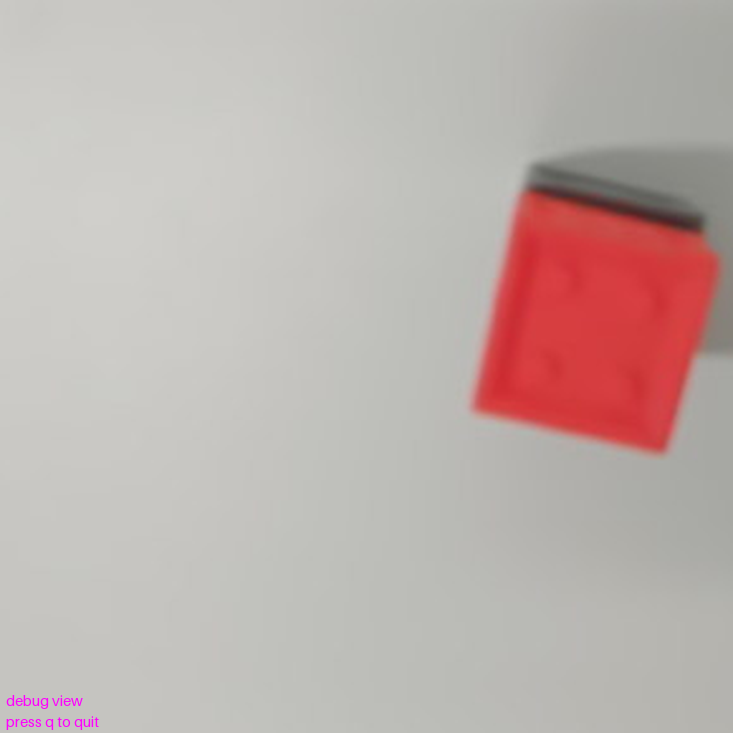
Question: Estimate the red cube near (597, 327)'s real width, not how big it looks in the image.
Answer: Approx. 5.5 cm

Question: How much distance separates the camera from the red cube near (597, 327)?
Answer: Approx. 33.4 cm

